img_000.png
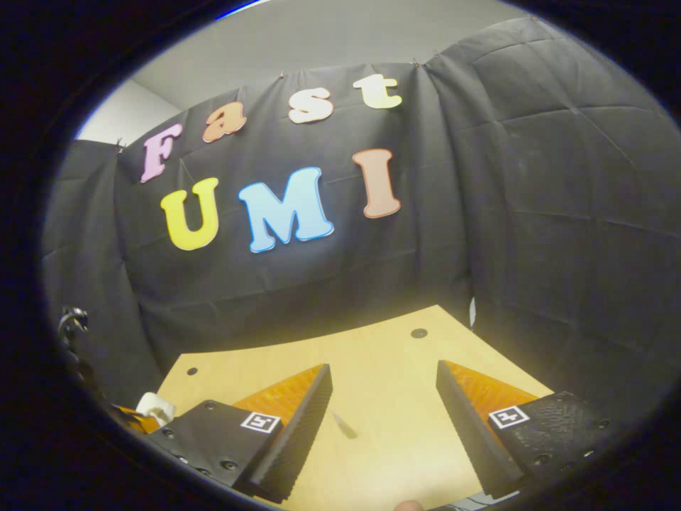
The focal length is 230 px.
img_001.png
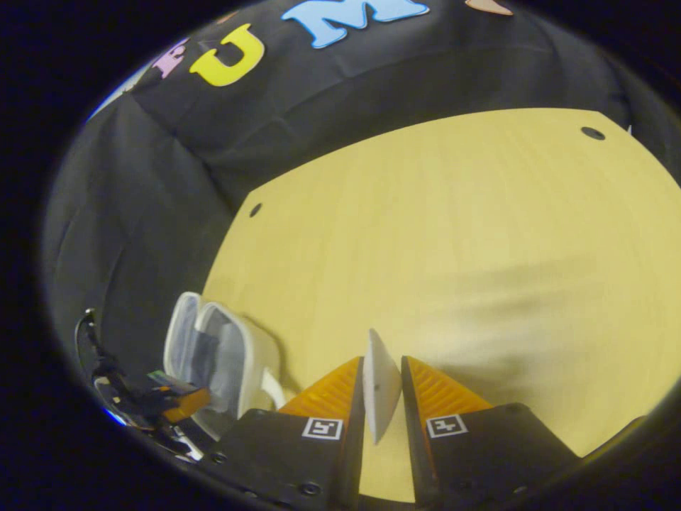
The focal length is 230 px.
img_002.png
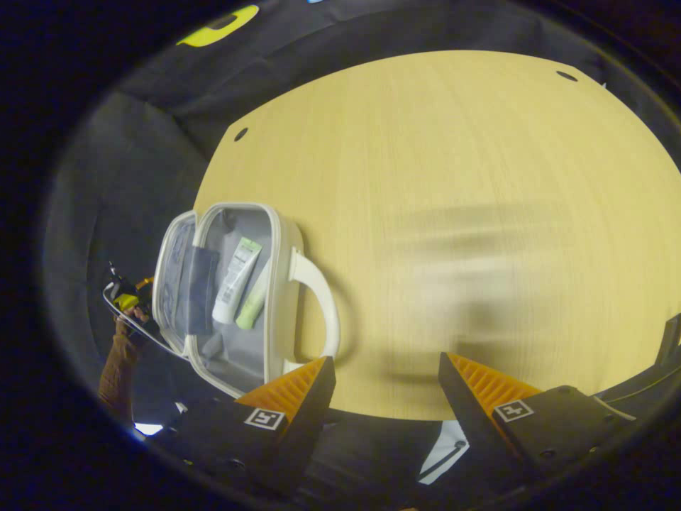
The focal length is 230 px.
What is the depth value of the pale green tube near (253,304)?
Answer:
Maybe 29.7 centimeters.
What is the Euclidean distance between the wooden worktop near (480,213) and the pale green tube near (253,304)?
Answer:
29.9 centimeters or so.
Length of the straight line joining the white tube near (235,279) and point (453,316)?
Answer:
I'd say 29.6 centimeters.
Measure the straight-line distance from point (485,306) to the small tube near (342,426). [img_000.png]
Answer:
My estimate is 79.6 centimeters.
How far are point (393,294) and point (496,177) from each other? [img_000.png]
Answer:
My estimate is 63.8 centimeters.
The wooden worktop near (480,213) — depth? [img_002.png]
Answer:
Close to 19.6 centimeters.
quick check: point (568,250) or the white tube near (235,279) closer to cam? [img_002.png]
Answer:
Going with point (568,250).
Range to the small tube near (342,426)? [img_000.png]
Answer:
Roughly 33.3 centimeters.
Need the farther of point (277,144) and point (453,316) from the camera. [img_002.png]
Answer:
Point (277,144) sits farther back.
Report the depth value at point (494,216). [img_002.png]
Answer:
18.9 centimeters.
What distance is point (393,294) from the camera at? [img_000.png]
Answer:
It's about 89.0 centimeters away.
